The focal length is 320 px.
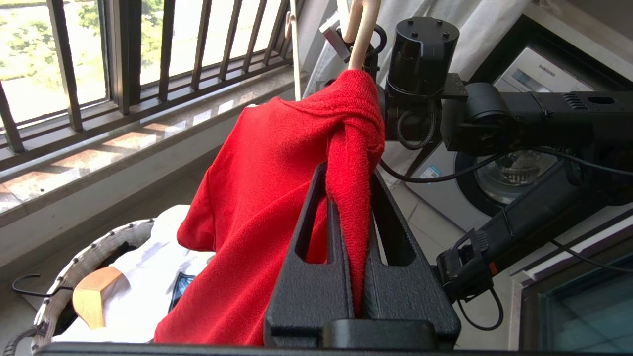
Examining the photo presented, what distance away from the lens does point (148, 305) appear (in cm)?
62.3

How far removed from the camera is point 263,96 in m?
1.351

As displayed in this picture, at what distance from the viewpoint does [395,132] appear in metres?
0.352

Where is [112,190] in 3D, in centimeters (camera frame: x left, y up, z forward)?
(60.6, -2.4, 94.3)

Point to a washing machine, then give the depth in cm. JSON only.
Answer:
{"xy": [499, 173], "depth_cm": 155.6}

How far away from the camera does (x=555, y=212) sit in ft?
1.402

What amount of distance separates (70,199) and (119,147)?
18.0cm

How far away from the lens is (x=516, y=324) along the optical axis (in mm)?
1442

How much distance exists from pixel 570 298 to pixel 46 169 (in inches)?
79.54

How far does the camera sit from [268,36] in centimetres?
135.0

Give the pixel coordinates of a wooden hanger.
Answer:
(91,296)

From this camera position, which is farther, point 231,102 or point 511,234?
point 231,102

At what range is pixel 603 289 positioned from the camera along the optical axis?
1.348m

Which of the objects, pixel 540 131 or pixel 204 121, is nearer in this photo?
pixel 540 131

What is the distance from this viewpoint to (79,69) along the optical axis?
823 millimetres

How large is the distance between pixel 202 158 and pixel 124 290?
71.0 centimetres

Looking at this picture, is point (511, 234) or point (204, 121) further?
point (204, 121)

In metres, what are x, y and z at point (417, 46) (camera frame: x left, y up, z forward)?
(-0.086, 0.116, 0.274)

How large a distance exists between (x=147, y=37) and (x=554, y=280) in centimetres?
190.0
